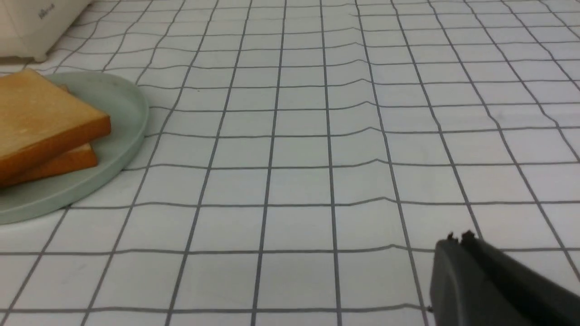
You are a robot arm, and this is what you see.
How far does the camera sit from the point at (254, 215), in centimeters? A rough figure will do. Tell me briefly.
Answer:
Along the camera's viewing axis, the point at (254, 215) is 29 cm out.
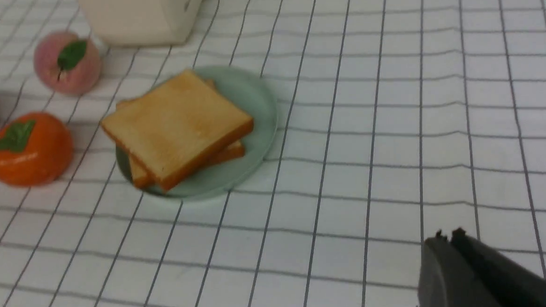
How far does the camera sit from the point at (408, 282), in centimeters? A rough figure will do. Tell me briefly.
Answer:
Along the camera's viewing axis, the point at (408, 282) is 35 cm out.
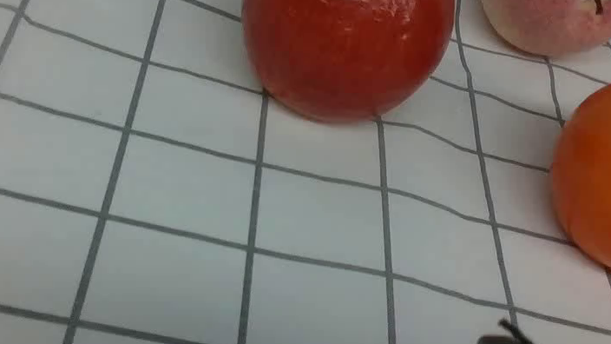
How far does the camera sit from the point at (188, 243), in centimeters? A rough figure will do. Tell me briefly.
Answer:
Along the camera's viewing axis, the point at (188, 243) is 25 cm out.
